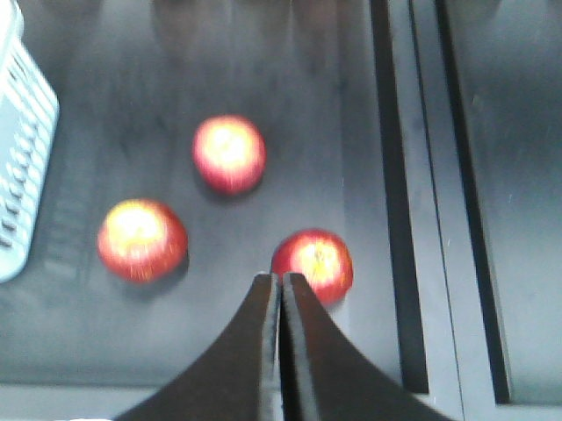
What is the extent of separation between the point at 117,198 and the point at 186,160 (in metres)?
0.08

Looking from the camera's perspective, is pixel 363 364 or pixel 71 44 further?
pixel 71 44

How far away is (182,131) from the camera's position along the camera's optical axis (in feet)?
1.62

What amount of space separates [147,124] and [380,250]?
11.62 inches

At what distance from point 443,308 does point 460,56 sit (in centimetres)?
33.3

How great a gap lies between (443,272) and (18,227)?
15.20 inches

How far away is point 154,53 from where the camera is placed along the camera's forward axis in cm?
53.7

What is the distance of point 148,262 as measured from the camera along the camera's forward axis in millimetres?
367

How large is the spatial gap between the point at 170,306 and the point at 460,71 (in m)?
0.39

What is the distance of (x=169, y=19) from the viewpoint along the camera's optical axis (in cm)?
56.1

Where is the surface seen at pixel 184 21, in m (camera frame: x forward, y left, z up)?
(0.560, 0.134, 0.226)

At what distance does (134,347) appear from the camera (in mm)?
401

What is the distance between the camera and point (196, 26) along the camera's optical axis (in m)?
0.56

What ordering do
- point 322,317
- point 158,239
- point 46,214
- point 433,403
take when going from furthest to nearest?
point 46,214 → point 158,239 → point 433,403 → point 322,317

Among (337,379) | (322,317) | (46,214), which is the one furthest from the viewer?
(46,214)

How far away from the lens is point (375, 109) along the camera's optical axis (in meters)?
0.51

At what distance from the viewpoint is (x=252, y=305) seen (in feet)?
0.31

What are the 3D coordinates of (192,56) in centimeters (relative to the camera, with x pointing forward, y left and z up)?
(53.7, 11.9, 17.3)

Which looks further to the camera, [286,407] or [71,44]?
[71,44]

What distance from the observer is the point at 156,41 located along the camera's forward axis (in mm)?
545

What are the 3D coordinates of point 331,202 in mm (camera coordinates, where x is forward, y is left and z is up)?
(462, -46, -7)

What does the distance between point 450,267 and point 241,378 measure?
1.104 ft

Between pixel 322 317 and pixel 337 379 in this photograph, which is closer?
pixel 337 379
